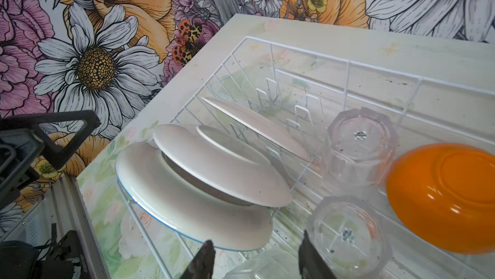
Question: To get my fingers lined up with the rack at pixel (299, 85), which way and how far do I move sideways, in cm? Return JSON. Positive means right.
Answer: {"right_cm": 10.1}

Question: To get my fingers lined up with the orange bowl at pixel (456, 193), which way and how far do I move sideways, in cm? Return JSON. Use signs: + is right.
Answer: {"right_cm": 19.5}

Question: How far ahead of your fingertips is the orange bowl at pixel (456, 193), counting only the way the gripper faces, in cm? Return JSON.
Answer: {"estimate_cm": 7.6}

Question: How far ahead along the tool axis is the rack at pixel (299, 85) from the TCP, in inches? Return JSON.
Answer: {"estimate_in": 14.2}

